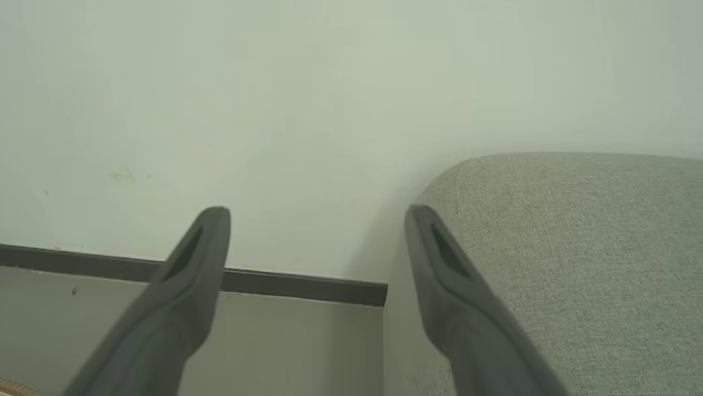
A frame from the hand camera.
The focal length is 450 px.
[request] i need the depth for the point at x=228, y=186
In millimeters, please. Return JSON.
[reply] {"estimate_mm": 586}
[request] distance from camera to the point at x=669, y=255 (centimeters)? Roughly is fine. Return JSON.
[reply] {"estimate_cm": 30}
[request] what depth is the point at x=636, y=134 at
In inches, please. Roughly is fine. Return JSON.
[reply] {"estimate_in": 19}
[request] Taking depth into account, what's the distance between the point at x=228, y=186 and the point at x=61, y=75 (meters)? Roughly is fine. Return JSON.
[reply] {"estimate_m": 0.23}
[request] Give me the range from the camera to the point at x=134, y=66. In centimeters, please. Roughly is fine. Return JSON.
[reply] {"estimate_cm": 50}
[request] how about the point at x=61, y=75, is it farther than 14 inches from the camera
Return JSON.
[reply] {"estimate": true}
